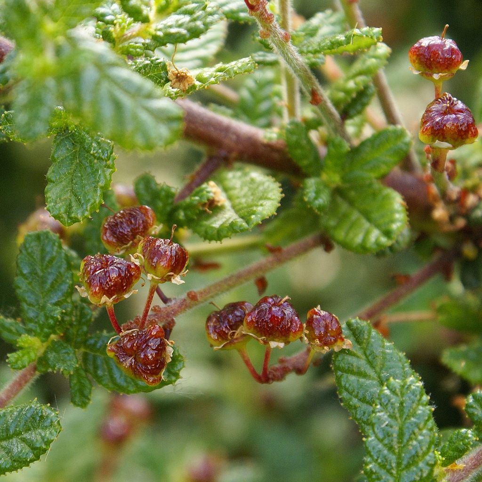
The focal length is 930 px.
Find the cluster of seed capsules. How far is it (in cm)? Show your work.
Pixel: (121, 281)
Endpoints: (128, 207), (141, 379)
Size in the image = √((141 − 128)² + (379 − 207)²) = 172 px
Physical size ≈ 1.3 cm
Distance = focal length × physical size ÷ size in the image = 930 × 1.3 ÷ 172 = 7.0 cm
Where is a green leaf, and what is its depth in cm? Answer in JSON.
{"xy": [116, 97], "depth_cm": 5.6}
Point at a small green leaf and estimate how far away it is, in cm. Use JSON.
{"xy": [44, 284], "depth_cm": 7.7}
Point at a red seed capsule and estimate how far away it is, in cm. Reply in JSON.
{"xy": [142, 354], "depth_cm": 6.8}
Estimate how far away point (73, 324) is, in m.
0.076
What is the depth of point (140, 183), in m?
0.084
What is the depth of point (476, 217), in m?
0.091
